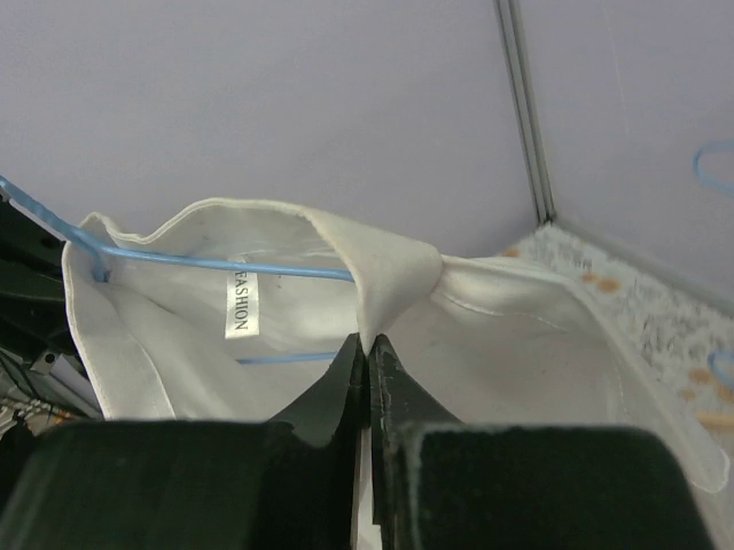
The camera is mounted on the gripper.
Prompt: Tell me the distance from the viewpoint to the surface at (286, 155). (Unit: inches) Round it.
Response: 30 inches

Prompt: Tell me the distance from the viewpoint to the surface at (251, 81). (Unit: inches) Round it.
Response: 27 inches

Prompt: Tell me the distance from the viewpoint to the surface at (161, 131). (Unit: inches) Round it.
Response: 27 inches

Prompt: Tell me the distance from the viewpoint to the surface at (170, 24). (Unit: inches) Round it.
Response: 24 inches

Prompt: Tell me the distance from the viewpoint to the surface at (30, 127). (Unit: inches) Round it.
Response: 24 inches

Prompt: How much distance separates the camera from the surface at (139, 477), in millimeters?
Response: 31 millimeters

